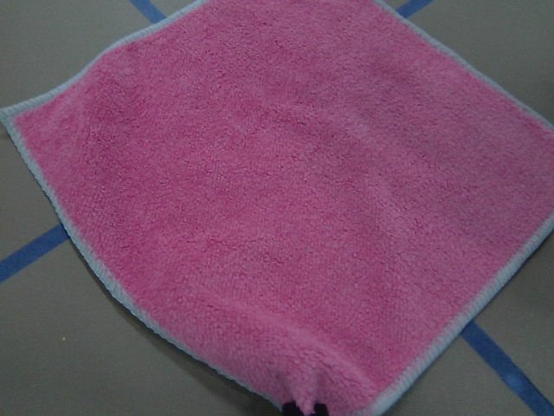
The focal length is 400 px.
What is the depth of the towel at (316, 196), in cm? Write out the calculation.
True size ≈ 25.1 cm
Opposite edges: (133, 34), (463, 326)
Size in the image = √((463 - 133)² + (326 - 34)²) = 441 px
Depth = focal length × true size / size in the image = 400 × 25.1 / 441 = 22.8 cm
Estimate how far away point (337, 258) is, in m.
0.193
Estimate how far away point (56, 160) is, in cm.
21.5
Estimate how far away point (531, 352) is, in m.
0.180
